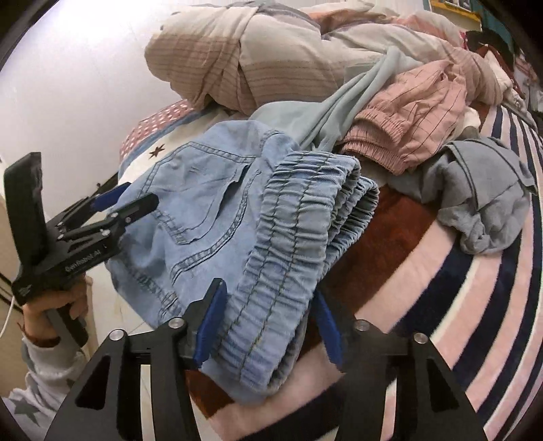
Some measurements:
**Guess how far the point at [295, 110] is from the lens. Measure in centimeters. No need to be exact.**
Around 27 cm.

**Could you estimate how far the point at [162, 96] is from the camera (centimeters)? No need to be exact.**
That's 139 cm.

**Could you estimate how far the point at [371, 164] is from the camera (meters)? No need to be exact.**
About 0.22 m.

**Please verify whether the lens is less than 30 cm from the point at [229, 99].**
No

